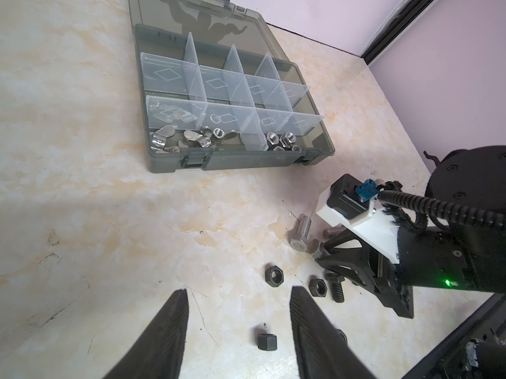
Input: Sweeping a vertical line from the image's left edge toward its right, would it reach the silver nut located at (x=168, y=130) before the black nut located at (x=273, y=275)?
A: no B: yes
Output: B: yes
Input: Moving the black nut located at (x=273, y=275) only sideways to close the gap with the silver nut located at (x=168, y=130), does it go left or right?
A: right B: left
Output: B: left
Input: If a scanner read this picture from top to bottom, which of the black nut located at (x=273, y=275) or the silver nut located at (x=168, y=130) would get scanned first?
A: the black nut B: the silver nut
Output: B: the silver nut
